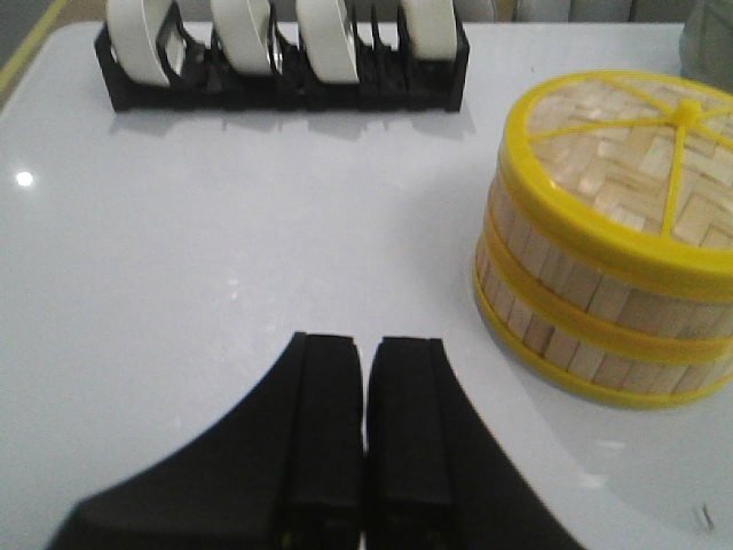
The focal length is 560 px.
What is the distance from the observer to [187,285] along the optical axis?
471 mm

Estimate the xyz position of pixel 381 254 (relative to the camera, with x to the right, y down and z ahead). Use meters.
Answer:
(0.013, 0.005, 0.506)

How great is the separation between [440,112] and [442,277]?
0.873 ft

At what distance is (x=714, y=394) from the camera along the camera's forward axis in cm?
41.5

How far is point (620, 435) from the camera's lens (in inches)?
15.32

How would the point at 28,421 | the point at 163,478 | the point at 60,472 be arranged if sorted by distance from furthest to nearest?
the point at 28,421, the point at 60,472, the point at 163,478

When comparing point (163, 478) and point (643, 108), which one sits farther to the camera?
point (643, 108)

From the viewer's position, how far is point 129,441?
1.223ft

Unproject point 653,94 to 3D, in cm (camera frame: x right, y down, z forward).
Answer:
(21.2, -11.5, 42.0)

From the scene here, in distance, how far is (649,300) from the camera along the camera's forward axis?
337 millimetres

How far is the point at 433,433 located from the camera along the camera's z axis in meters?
0.085

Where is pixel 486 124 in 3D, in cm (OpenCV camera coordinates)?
(14.0, -14.8, 66.4)

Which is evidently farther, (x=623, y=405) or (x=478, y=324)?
(x=478, y=324)

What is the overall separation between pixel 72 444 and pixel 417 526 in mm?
369

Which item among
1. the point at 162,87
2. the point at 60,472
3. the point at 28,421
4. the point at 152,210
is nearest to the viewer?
the point at 60,472

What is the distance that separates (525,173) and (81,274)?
36.6 cm

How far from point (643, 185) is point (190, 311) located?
0.339 metres

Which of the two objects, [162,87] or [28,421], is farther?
[162,87]

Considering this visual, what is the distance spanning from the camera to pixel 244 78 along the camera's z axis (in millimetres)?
658

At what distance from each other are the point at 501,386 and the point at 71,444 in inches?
11.65

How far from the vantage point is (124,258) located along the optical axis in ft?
1.609

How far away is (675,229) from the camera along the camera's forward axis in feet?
1.078

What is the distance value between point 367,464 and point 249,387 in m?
0.338
